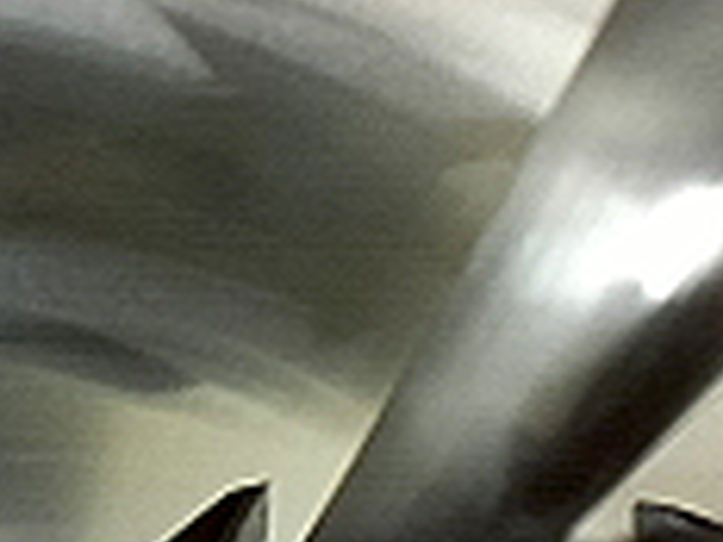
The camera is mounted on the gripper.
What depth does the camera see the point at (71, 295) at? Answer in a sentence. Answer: The point at (71, 295) appears at a camera distance of 17.0 centimeters.
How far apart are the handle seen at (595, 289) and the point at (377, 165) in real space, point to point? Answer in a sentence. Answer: In the real scene, the handle seen at (595, 289) and the point at (377, 165) are separated by 7.0 centimeters, point to point.
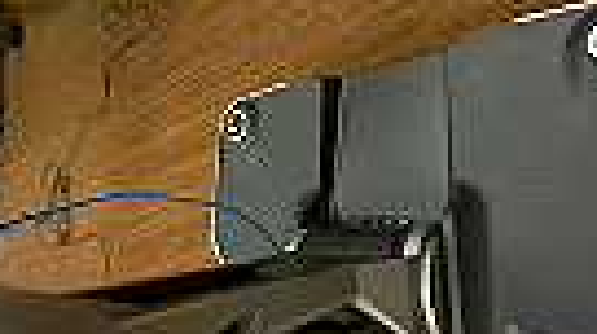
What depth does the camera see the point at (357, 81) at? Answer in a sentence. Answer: The point at (357, 81) appears at a camera distance of 63.3 centimeters.
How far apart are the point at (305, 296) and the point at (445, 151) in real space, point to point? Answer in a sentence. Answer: In the real scene, the point at (305, 296) and the point at (445, 151) are separated by 31.3 centimeters, point to point.
